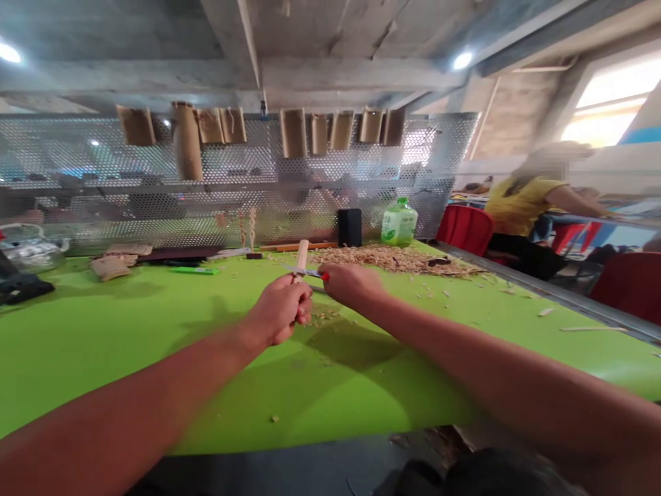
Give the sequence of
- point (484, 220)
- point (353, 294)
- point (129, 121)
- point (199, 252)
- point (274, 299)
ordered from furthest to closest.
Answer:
point (484, 220)
point (199, 252)
point (129, 121)
point (353, 294)
point (274, 299)

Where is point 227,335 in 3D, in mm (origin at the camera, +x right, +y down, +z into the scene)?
(-114, 129, 225)

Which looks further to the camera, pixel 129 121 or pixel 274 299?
pixel 129 121

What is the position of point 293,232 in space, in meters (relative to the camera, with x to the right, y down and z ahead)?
(-0.154, -0.081, 0.882)

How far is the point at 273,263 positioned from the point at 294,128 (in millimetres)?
488

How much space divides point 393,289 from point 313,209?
1.099 meters

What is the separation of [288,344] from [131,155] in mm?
8703

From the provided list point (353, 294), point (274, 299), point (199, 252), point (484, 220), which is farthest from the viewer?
point (484, 220)

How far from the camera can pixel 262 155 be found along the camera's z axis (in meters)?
4.139

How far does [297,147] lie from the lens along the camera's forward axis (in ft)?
1.987

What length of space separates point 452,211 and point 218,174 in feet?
23.801

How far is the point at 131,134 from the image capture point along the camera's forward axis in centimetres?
46.0

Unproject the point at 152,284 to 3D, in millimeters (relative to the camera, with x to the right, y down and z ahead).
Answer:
(-425, 116, 456)

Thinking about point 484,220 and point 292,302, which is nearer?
point 292,302

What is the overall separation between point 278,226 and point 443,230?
4.870 feet

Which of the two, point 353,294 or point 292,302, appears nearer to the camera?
point 292,302

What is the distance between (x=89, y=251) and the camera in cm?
62.9

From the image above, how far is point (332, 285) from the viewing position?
35.1cm

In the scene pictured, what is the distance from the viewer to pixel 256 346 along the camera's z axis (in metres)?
0.233

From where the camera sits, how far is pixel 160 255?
2.064 ft

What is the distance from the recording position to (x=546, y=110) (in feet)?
16.312

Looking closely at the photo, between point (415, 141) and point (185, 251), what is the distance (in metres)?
0.863

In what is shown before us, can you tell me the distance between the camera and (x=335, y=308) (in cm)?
41.3
